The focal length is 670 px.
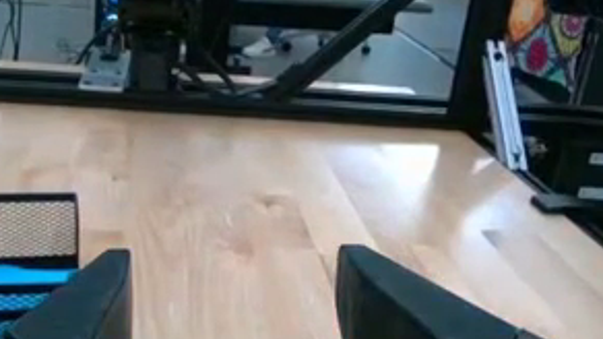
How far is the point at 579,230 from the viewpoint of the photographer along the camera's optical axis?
23.39 inches

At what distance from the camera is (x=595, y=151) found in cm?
84.3

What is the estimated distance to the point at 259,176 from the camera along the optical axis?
1.974ft

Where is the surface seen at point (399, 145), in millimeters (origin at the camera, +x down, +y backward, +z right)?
(-25, -732, 98)

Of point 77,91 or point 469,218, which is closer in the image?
point 469,218

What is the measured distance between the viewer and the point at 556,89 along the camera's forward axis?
13.513 feet

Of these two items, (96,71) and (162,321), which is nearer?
(162,321)

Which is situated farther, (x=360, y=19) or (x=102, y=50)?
(x=102, y=50)

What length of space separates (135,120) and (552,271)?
0.409m

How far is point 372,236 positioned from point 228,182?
5.19 inches

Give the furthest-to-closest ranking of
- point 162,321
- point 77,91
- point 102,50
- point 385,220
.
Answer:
point 102,50, point 77,91, point 385,220, point 162,321

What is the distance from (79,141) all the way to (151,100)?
0.413 ft

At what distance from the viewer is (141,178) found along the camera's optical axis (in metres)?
0.560

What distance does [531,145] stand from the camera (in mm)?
846

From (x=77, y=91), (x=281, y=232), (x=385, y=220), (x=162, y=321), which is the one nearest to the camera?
(x=162, y=321)

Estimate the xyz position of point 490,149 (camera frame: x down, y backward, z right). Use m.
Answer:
(-0.021, -0.759, 0.194)

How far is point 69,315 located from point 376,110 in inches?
28.80

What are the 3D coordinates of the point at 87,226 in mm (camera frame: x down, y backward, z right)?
(42, -470, -156)

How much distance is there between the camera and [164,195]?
1.762ft

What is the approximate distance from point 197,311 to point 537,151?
56.9 cm

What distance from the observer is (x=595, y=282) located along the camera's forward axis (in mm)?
517

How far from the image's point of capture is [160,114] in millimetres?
721

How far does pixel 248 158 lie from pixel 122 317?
0.555 m
